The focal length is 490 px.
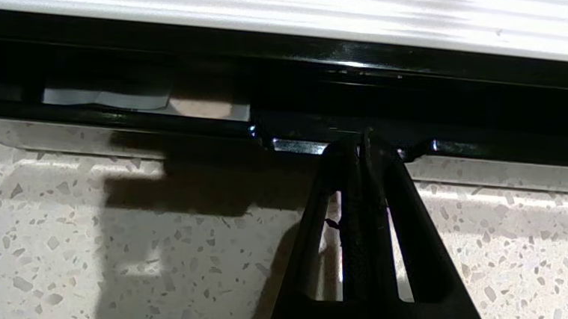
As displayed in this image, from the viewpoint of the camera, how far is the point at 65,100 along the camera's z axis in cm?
15.5

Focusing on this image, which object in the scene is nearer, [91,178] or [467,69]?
[467,69]

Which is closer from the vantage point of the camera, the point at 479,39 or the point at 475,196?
the point at 479,39

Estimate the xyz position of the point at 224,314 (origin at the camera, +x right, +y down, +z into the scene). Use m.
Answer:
(-0.020, 0.054, 0.168)

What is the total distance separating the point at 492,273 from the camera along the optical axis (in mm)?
172

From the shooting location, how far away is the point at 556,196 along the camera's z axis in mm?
179

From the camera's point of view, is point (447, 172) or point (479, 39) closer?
point (479, 39)

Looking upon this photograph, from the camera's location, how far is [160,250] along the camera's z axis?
173 mm

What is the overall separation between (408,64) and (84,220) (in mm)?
124

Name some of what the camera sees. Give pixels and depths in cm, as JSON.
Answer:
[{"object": "low black white-topped box", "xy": [318, 118], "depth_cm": 14.8}]

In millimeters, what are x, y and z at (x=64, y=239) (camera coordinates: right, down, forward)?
(-76, 28, 173)

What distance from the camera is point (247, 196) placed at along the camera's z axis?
17.7 centimetres

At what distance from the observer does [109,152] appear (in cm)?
16.5

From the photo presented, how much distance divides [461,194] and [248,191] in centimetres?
8.0

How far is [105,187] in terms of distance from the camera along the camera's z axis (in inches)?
6.99

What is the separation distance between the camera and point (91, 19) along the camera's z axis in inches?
4.59
